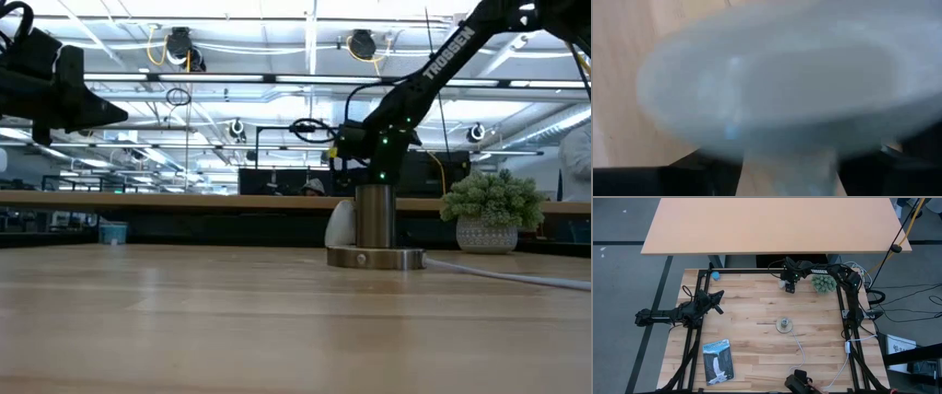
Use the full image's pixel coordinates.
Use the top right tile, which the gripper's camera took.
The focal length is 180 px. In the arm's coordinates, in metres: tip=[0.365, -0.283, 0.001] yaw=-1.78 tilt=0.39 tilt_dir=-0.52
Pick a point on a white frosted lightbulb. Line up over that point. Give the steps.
White frosted lightbulb: at (773, 93)
Going straight down, the gripper lands at: (785, 129)
Gap right in the image ~ -0.009 m
Gap up in the image ~ 0.022 m
Image right, in the arm's axes = (cos(yaw), sin(yaw)) = (cos(-1.78), sin(-1.78)) = (-0.208, -0.978)
Image up, in the arm's axes = (-sin(yaw), cos(yaw)) = (0.978, -0.208)
Move = gap right * image right + gap up * image up = -0.009 * (-0.208, -0.978) + 0.022 * (0.978, -0.208) = (0.023, 0.004) m
Goal = tip + move = (0.365, -0.283) + (0.023, 0.004) = (0.388, -0.279) m
Distance to move = sqrt(0.023**2 + 0.004**2) = 0.023 m
Lined up already (within 0.02 m)? 0.023 >= 0.02, so no
